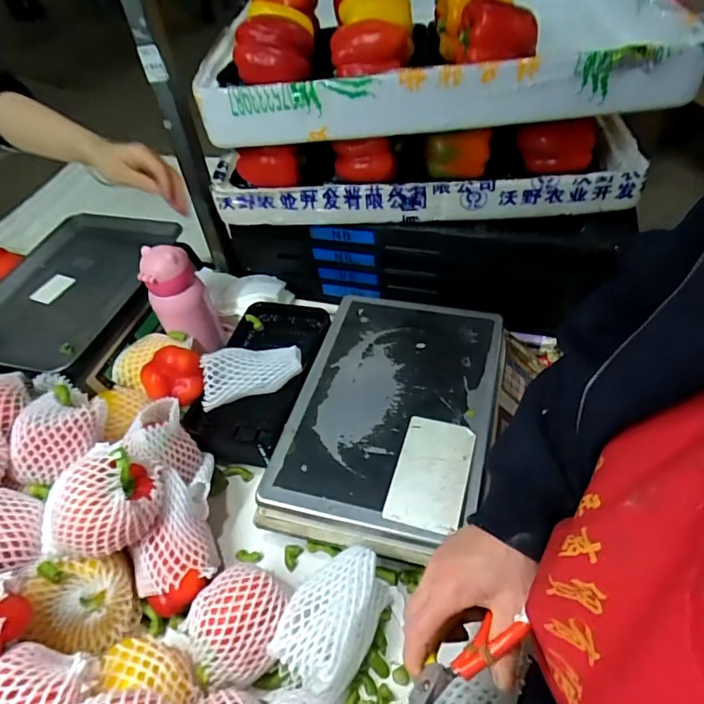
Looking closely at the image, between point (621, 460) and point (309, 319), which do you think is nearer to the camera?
point (621, 460)

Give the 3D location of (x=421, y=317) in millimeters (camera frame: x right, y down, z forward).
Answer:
(96, -46, 674)

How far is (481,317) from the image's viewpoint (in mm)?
667

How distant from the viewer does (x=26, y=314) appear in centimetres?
76.9

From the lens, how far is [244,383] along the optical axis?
0.625 metres

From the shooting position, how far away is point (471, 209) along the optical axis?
26.75 inches

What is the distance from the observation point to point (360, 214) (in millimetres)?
701

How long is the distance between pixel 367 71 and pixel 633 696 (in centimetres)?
61.7

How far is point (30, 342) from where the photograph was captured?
2.485ft

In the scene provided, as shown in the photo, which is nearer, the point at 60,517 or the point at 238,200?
the point at 60,517

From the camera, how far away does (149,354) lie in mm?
702

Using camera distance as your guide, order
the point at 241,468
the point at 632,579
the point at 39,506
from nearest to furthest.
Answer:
the point at 632,579
the point at 39,506
the point at 241,468

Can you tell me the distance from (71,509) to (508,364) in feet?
1.720

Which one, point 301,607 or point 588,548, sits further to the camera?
point 301,607

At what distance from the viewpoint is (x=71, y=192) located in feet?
4.071

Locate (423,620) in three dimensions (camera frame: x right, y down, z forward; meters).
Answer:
(0.054, 0.201, 0.365)

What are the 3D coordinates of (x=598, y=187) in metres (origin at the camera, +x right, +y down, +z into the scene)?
(0.323, -0.215, 0.644)

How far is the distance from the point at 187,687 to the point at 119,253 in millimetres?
660

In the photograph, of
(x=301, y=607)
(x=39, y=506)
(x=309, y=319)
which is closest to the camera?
(x=301, y=607)

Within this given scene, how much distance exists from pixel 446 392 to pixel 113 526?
38.2cm

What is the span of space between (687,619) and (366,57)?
60.9 cm

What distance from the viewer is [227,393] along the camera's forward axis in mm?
621
